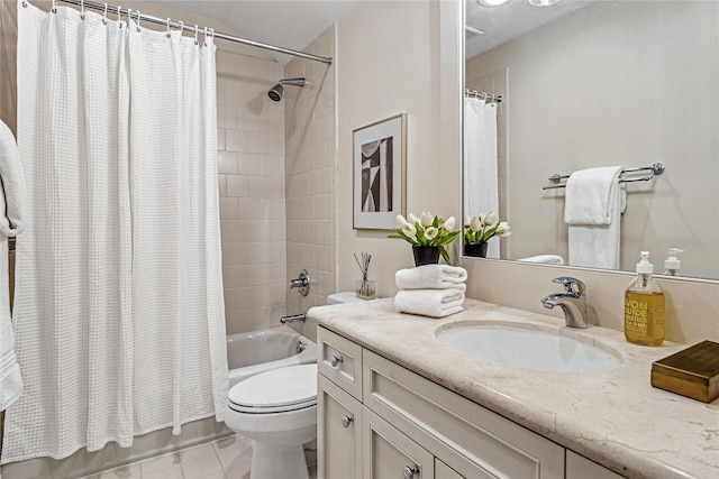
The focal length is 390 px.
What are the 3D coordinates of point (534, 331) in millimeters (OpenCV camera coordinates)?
(489, 258, 1099)

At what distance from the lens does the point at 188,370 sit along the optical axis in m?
2.00

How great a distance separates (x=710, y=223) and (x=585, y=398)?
21.9 inches

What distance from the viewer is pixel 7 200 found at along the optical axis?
4.46ft

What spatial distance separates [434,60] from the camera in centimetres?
158

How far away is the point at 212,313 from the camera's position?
203 centimetres

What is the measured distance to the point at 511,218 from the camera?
1321mm

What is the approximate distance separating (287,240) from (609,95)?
229 cm

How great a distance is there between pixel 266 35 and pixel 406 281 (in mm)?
2156

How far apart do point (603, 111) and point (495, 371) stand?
2.56 feet

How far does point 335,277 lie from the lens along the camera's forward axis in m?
2.31

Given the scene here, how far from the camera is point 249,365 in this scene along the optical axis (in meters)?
2.63

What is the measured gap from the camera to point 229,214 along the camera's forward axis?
2.74 m

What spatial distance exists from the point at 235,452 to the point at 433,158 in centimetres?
178

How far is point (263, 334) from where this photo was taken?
8.86ft

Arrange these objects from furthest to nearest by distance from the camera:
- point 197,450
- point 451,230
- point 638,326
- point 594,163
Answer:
point 197,450 → point 451,230 → point 594,163 → point 638,326

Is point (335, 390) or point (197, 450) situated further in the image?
point (197, 450)

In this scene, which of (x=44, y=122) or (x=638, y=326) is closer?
(x=638, y=326)

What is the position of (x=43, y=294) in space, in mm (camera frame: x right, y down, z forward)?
(-1373, 239, 1703)

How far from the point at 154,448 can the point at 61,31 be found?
200 centimetres

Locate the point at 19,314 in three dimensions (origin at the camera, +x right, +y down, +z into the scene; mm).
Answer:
(-1422, 315, 1642)

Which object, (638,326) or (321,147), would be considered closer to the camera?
(638,326)

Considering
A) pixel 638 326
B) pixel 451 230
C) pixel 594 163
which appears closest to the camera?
pixel 638 326
